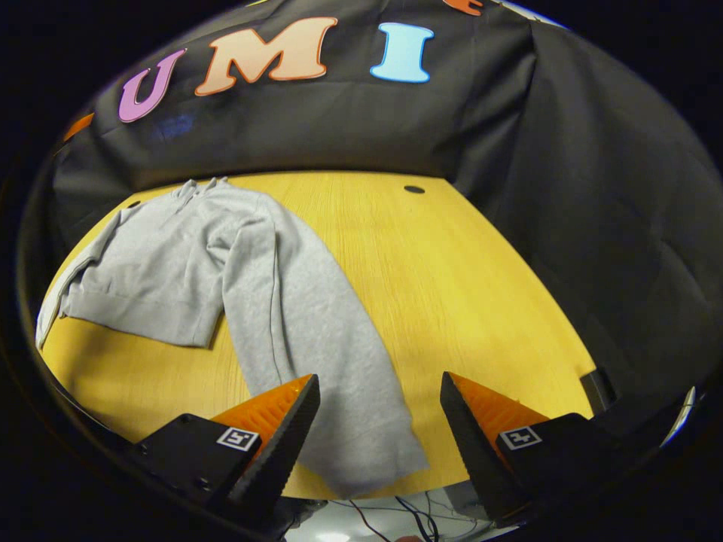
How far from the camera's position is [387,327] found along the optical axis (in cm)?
25.7

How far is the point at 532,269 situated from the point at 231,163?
1.044m

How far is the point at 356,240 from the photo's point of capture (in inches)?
15.48

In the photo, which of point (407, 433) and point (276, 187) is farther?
point (276, 187)

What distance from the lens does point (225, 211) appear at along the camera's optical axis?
0.377 metres

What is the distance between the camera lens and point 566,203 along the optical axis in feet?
1.609

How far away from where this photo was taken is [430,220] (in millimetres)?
463

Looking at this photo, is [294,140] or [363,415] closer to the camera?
[363,415]

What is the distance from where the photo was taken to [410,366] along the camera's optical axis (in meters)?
0.217

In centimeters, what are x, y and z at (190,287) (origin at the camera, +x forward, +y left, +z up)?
(25.8, 22.4, -2.3)

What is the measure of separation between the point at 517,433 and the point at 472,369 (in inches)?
6.83

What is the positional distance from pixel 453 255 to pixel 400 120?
50.1 cm

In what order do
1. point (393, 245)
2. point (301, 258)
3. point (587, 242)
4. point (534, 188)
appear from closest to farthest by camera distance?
point (301, 258)
point (393, 245)
point (587, 242)
point (534, 188)

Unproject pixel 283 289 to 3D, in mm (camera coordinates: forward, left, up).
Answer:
(266, 90, -23)

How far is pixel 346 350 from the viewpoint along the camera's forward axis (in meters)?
0.217

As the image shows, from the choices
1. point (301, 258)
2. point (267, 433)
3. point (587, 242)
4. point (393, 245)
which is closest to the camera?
point (267, 433)

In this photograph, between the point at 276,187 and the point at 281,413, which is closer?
the point at 281,413

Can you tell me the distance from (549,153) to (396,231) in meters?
0.607

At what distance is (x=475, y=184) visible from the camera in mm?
696

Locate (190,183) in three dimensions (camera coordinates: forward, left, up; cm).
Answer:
(48.5, 46.4, 26.6)

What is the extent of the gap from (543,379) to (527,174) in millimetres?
717

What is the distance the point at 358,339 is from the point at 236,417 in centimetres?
15.5

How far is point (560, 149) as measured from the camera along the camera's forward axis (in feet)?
1.453
